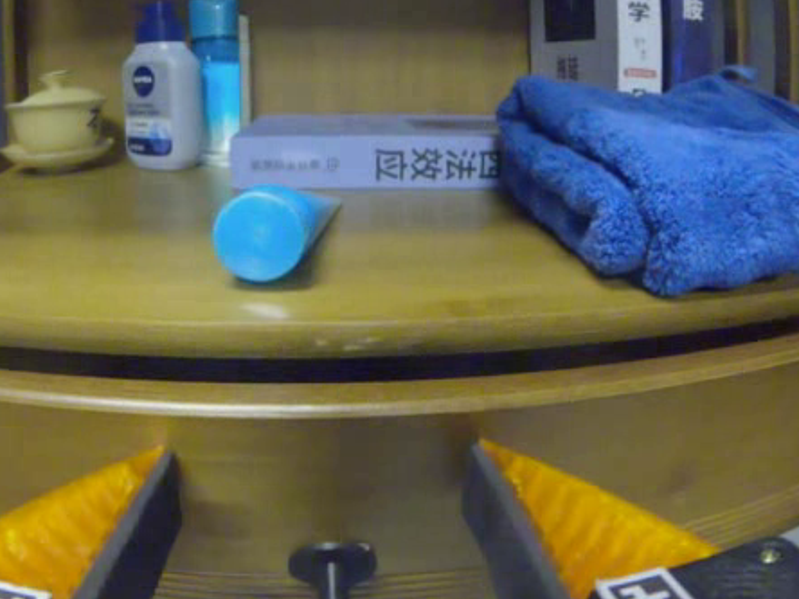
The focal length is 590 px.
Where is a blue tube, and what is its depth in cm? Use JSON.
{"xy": [270, 231], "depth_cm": 18.8}
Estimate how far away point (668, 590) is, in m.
0.063
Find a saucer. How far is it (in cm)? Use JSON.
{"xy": [60, 162], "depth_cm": 39.7}
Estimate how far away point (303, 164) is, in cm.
33.7
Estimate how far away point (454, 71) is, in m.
0.479
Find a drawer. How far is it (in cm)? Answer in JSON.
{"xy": [312, 447], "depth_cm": 13.8}
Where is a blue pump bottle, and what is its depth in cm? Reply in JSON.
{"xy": [216, 51], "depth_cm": 39.8}
